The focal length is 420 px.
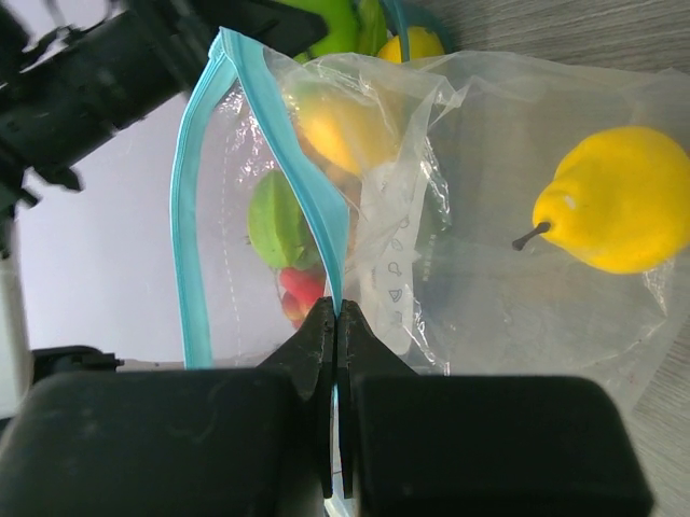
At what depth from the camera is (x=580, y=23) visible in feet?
0.858

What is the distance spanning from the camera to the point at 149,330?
0.775 metres

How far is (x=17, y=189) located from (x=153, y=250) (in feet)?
1.626

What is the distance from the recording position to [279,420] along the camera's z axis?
0.127 feet

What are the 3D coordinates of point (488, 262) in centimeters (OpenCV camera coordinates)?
(11.6, 0.3, 34.4)

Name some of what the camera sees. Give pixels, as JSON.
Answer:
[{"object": "zipper", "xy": [192, 217]}]

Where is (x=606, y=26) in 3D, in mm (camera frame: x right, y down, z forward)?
(154, -138, 248)

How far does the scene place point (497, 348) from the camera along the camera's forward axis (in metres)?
0.352

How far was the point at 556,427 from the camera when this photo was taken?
0.032 metres

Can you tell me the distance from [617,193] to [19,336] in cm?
42.9

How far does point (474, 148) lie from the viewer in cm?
33.8

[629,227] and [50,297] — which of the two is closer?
[629,227]

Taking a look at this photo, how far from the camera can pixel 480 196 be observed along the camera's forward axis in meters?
0.342

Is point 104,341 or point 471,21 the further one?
point 104,341

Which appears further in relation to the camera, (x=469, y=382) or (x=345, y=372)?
(x=345, y=372)

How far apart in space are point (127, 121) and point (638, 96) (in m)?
0.314

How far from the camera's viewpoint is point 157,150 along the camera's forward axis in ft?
2.258

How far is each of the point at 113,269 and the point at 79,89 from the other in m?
0.535
